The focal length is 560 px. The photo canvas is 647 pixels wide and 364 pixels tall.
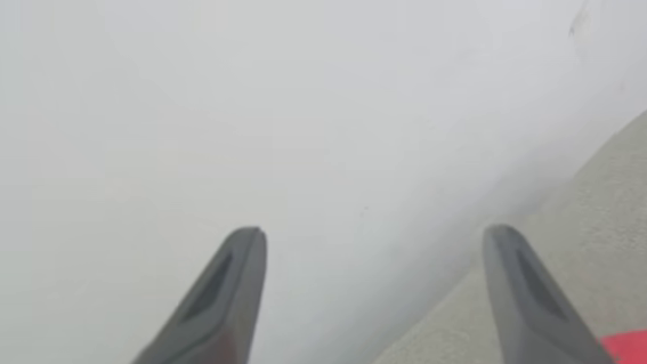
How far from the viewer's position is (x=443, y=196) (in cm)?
55.2

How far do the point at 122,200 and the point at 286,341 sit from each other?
198 mm

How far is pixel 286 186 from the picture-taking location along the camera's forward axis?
0.449 m

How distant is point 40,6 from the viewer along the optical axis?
32.8 centimetres

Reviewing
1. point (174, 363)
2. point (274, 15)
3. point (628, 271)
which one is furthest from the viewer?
point (274, 15)

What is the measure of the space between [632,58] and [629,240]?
0.393 meters

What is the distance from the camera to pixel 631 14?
64.2 centimetres

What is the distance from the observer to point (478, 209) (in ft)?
1.930

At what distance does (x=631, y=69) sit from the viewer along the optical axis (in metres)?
0.676

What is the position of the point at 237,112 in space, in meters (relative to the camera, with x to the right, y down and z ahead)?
(-0.059, -0.049, 0.409)

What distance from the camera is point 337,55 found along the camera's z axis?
437 millimetres

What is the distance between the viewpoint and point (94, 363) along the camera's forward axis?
408mm

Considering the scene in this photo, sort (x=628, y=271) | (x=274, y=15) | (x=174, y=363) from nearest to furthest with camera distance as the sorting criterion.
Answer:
(x=174, y=363), (x=628, y=271), (x=274, y=15)

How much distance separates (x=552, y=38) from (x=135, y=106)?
425 millimetres

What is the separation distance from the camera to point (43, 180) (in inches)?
14.04

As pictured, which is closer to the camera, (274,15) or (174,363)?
(174,363)

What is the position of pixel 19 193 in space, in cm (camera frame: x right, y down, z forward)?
(-17.8, 0.7, 35.1)

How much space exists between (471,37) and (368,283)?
250 mm

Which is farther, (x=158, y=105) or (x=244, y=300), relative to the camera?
(x=158, y=105)

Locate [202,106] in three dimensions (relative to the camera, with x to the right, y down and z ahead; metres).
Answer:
(-0.081, -0.051, 0.394)

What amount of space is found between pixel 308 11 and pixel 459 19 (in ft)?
0.510

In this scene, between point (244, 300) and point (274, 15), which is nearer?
point (244, 300)

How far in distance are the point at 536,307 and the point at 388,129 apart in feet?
1.360
